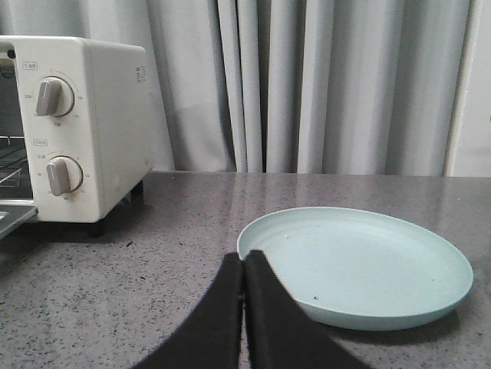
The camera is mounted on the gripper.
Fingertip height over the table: 11.9 cm
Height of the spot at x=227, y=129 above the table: 7.1 cm
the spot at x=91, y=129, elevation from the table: 12.2 cm
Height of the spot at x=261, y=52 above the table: 20.5 cm
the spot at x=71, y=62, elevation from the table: 18.3 cm
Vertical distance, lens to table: 18.2 cm
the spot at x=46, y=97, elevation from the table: 15.3 cm
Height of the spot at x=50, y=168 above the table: 8.9 cm
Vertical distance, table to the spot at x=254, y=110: 10.9 cm
